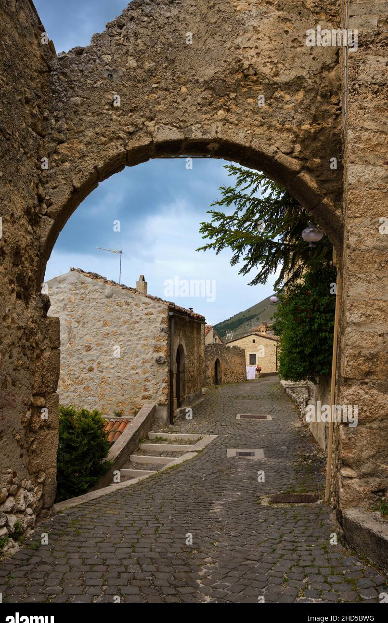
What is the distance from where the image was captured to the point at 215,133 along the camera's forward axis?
14.5ft

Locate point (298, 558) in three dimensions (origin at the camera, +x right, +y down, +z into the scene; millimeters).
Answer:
(746, 1766, 3308)

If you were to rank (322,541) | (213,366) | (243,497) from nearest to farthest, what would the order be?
(322,541) < (243,497) < (213,366)

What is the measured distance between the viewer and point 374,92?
3.89m

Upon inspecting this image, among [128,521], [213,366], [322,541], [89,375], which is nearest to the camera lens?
[322,541]

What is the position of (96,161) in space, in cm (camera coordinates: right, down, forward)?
(-94, -144, 442)

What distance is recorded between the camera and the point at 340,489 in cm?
364

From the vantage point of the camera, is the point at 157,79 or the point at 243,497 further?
the point at 243,497

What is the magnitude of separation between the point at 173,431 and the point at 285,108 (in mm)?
8227

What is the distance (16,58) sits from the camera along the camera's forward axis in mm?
3972

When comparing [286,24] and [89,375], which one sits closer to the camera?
[286,24]

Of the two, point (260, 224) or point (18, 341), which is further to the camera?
point (260, 224)

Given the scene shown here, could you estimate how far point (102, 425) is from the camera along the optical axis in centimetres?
669

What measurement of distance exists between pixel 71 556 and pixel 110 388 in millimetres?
8506

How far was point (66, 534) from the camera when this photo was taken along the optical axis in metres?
3.82

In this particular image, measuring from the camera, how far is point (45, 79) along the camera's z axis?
4498mm

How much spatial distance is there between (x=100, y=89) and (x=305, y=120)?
6.63 feet

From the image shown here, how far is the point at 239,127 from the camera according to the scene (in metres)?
4.43

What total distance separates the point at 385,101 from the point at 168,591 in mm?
4055

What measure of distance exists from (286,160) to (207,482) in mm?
4277

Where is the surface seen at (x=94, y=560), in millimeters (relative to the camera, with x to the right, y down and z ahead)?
(-715, 1784, 3296)

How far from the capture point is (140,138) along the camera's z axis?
14.6ft

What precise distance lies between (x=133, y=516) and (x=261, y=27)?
4895 mm
